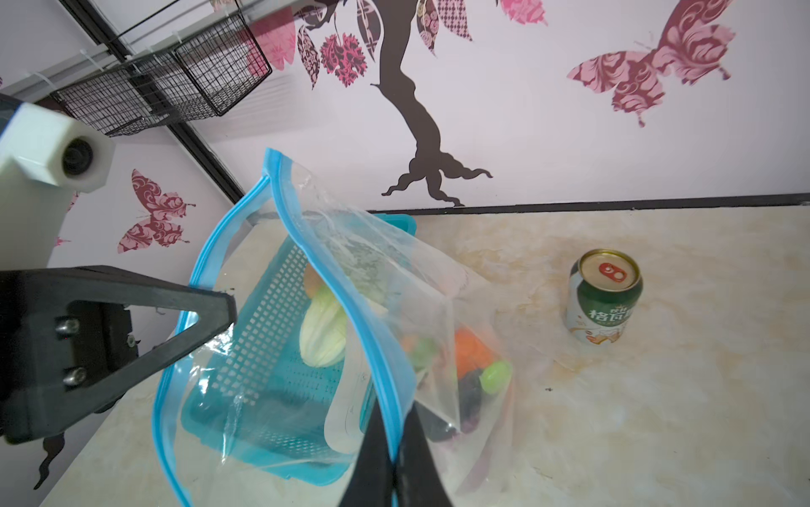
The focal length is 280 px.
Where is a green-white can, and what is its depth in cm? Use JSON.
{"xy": [606, 284], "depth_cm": 29.6}
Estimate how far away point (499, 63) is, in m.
0.439
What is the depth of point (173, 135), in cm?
70.3
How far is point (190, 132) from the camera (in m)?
0.717
